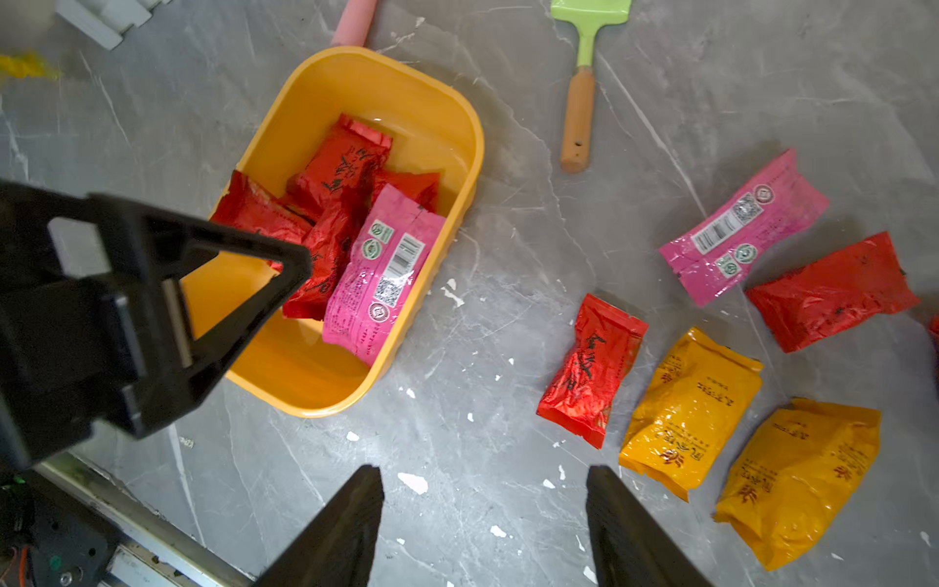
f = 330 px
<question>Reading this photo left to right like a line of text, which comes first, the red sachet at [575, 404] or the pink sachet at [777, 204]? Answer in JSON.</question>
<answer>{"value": "the red sachet"}</answer>
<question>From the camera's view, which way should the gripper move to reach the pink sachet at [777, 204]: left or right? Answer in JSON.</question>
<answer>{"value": "right"}</answer>
